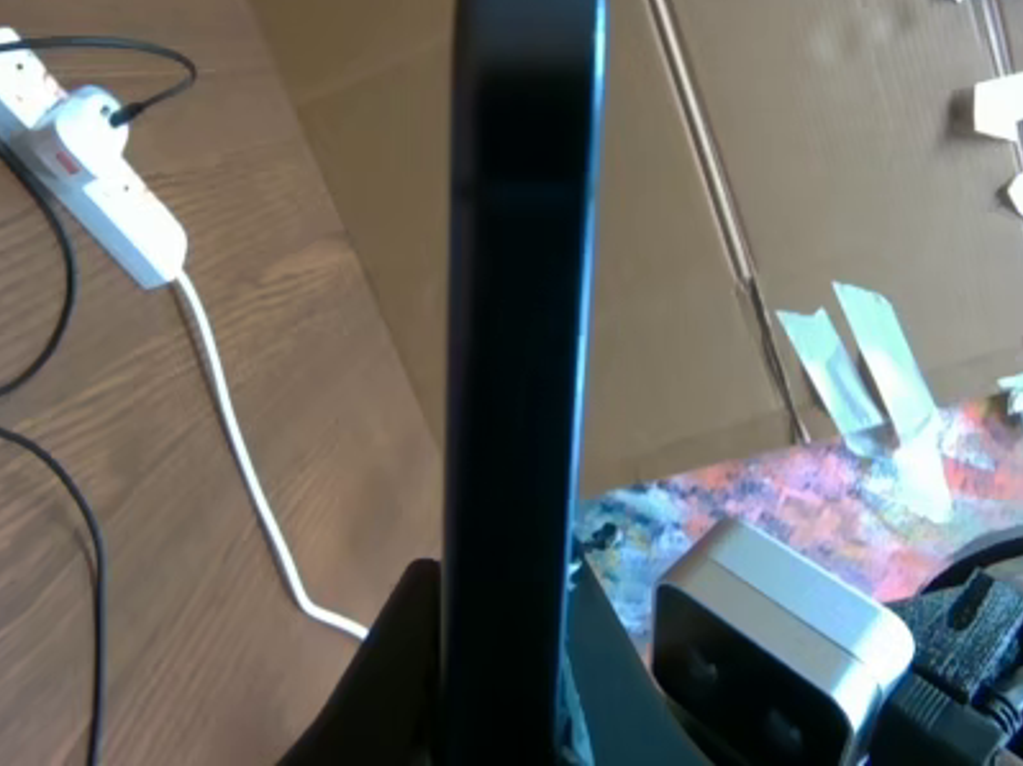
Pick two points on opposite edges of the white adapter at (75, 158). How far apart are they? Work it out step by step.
Actual span ~ 6.3 cm
Edges: (46, 186), (112, 125)
Span in pixels = sqrt((112 - 46)**2 + (186 - 125)**2) = 90 px
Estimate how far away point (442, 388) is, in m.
1.080
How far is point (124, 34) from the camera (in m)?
0.720
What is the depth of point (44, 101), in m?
0.557
